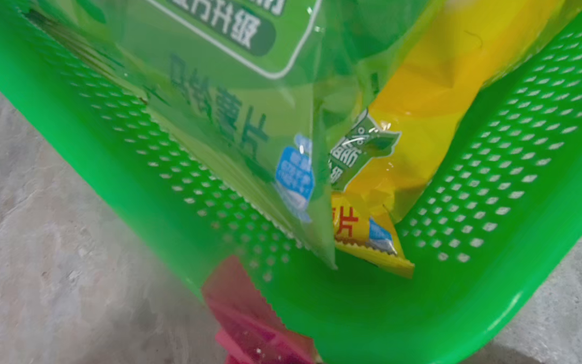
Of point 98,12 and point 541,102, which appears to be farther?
point 541,102

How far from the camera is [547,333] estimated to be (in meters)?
0.200

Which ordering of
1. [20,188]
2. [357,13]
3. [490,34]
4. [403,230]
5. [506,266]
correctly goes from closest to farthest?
1. [357,13]
2. [506,266]
3. [490,34]
4. [403,230]
5. [20,188]

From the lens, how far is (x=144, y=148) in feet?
0.538

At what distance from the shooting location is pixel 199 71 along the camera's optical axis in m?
0.100

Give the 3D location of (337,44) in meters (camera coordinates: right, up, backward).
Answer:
(0.012, 0.032, -0.089)

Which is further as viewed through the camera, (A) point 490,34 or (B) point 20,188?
(B) point 20,188

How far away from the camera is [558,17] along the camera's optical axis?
16.0 cm

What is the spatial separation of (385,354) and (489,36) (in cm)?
12.1

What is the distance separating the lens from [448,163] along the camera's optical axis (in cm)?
17.4

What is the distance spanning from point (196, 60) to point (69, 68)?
0.111 m

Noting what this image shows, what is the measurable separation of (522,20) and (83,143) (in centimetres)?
18.7

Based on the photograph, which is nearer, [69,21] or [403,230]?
[69,21]

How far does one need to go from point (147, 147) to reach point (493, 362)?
0.706 ft

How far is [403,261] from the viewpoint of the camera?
14.5cm

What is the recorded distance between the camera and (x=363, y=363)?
127 millimetres

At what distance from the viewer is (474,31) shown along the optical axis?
0.459ft

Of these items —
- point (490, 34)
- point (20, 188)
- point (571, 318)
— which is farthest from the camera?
point (20, 188)

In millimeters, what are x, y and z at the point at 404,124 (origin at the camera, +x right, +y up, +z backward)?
(46, 22, -143)

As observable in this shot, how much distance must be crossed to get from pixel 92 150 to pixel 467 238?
0.152m

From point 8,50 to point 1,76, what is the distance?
1.2 cm

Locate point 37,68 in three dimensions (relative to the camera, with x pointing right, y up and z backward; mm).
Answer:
(-110, 46, -159)

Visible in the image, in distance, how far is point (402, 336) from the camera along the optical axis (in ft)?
0.410
